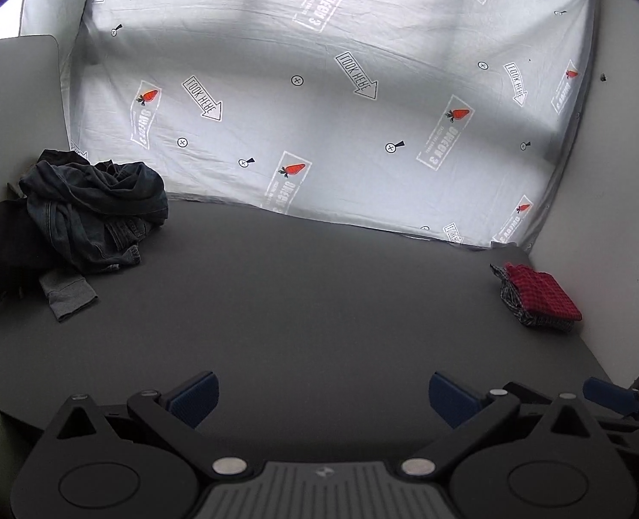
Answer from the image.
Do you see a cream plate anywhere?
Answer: no
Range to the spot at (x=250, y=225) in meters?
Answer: 0.856
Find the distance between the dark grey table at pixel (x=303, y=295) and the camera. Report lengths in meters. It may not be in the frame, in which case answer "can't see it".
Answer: 0.652
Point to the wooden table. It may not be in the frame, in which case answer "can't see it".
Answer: can't see it
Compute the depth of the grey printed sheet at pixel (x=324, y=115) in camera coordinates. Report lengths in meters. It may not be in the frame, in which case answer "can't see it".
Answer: 0.779
